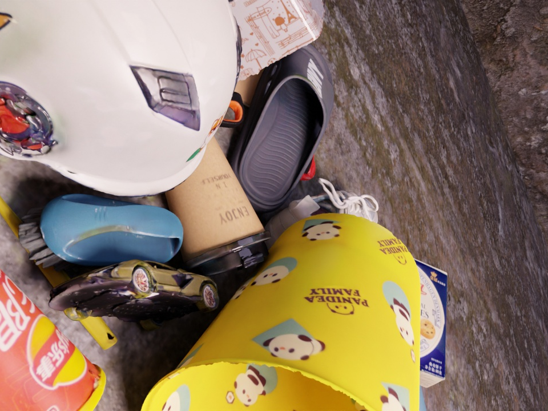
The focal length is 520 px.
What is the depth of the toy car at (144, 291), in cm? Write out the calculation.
Opposite edges: (52, 289), (219, 296)
Real size across the line of sight ≈ 13.5 cm
Apparent size = √((219 - 52)² + (296 - 289)²) = 167 px
Depth = focal length × real size / apparent size = 520 × 13.5 / 167 = 42.0 cm
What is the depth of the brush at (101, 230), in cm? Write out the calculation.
Opposite edges: (18, 233), (183, 229)
Real size across the line of sight ≈ 13.2 cm
Apparent size = √((183 - 18)² + (233 - 229)²) = 165 px
Depth = focal length × real size / apparent size = 520 × 13.2 / 165 = 41.6 cm
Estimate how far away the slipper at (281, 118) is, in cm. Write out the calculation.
Opposite edges: (316, 49), (249, 200)
Real size across the line of sight ≈ 21.1 cm
Apparent size = √((316 - 249)² + (200 - 49)²) = 165 px
Depth = focal length × real size / apparent size = 520 × 21.1 / 165 = 66.5 cm
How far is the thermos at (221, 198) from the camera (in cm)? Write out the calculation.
Opposite edges: (207, 144), (264, 259)
Real size across the line of sight ≈ 12.7 cm
Apparent size = √((264 - 207)² + (259 - 144)²) = 128 px
Depth = focal length × real size / apparent size = 520 × 12.7 / 128 = 51.6 cm
